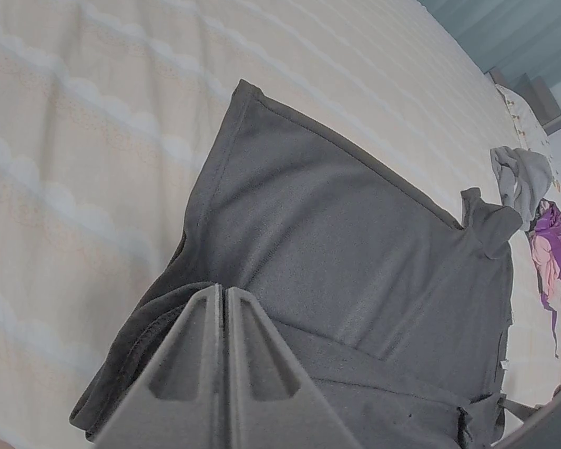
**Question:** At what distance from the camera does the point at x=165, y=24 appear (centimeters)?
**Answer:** 19.5 centimeters

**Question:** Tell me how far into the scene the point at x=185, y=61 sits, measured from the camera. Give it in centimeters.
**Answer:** 19.9 centimeters

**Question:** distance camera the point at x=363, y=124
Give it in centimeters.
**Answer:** 31.9 centimeters

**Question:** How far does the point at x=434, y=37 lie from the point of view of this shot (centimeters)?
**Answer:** 73.2 centimeters

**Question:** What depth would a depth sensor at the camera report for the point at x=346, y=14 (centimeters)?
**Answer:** 40.3 centimeters

